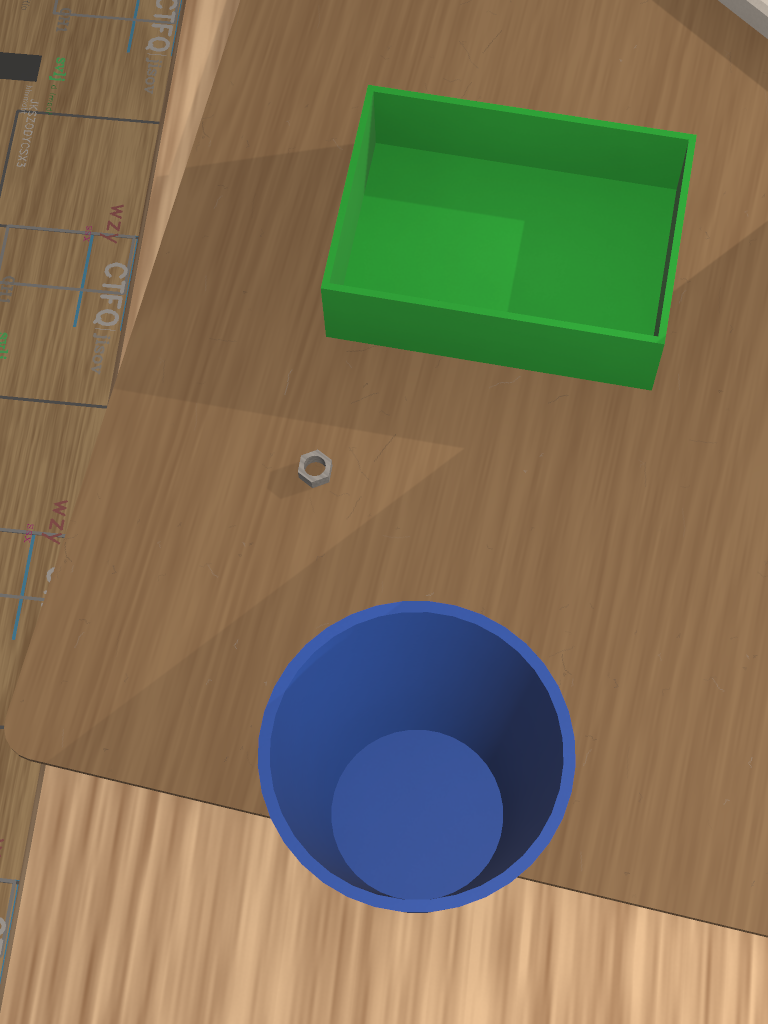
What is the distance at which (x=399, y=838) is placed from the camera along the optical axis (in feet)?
1.687

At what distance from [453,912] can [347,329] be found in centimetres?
18.3

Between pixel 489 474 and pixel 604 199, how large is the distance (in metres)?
0.104

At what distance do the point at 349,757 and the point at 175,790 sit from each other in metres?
0.052

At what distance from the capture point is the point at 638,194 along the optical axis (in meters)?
0.590

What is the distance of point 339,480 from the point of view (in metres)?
0.559

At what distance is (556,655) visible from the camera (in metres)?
0.537

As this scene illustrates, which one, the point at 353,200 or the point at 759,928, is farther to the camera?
the point at 353,200

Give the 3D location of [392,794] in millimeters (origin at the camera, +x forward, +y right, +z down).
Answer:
(519, 2, 81)

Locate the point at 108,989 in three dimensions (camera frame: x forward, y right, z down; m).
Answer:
(0.507, -0.077, 0.134)

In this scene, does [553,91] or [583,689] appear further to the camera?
[553,91]

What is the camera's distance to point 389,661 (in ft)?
1.590

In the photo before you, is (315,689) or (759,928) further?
(759,928)

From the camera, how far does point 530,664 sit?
456mm

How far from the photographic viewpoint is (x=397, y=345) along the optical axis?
0.573m

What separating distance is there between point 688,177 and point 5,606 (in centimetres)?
103.3

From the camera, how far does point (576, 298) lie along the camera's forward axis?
57.7 centimetres
